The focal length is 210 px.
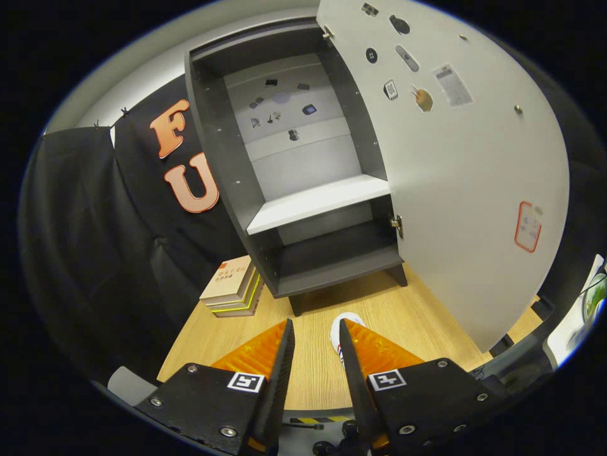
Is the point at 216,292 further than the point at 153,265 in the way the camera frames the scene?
No

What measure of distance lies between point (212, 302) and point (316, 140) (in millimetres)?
629

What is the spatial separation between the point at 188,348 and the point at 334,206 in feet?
2.084

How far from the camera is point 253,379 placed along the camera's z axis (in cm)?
6.4

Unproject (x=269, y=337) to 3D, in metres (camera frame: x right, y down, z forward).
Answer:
(-0.023, 0.079, 0.113)

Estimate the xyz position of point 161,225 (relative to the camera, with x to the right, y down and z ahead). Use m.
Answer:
(-0.690, -0.021, 0.835)

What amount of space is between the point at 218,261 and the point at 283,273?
53.5 cm

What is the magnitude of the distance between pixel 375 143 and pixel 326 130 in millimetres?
213

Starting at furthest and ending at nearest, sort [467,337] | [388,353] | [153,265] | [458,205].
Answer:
[153,265]
[467,337]
[458,205]
[388,353]

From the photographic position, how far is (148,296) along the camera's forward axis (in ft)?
2.377

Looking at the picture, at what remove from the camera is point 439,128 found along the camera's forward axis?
0.561ft

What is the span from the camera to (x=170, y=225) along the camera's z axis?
845 millimetres

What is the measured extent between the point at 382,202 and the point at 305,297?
36.6 centimetres

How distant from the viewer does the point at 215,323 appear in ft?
1.820

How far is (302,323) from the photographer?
0.467 meters

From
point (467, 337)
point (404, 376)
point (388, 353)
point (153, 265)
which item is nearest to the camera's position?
point (404, 376)

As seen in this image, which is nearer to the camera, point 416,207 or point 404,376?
point 404,376

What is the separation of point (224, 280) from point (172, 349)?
0.352 meters

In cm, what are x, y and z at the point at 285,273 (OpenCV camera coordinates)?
(-4.7, 13.3, 52.2)

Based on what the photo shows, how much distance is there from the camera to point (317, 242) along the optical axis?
633mm

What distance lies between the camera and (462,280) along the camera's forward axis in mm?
217

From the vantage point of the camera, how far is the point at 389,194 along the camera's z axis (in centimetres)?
41.5
